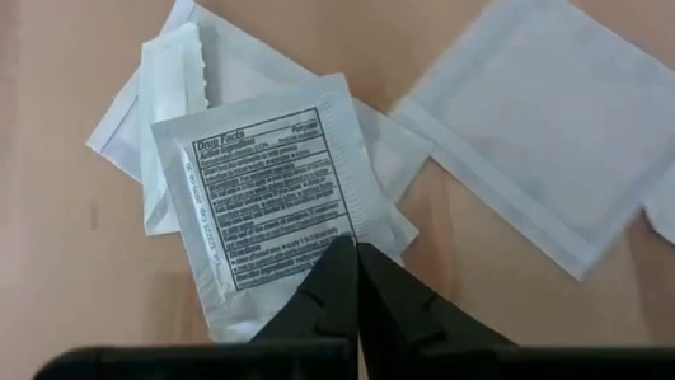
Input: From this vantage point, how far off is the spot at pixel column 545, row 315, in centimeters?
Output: ~11.2 centimeters
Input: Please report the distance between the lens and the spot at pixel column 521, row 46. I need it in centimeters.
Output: ~11.8 centimeters
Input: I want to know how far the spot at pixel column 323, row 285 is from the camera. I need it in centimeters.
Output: ~7.9 centimeters
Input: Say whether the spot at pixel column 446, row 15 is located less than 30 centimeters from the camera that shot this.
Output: yes
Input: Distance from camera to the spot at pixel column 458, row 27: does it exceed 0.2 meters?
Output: no
